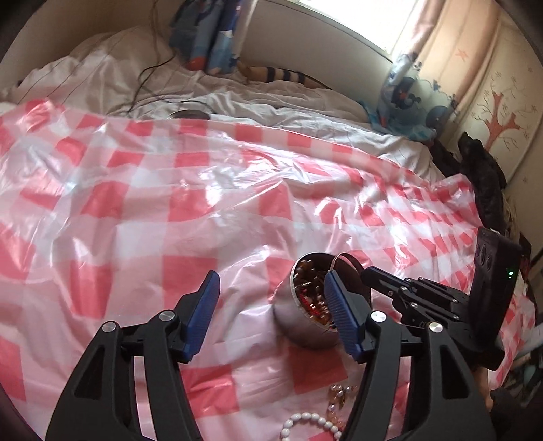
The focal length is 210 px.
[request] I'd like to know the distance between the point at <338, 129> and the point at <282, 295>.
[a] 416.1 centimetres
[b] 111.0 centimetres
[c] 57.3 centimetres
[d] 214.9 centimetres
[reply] c
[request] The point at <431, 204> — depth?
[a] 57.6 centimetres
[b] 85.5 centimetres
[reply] a
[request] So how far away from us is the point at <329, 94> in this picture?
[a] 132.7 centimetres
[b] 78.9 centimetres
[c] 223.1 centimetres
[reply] b
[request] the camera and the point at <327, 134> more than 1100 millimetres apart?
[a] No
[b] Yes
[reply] a
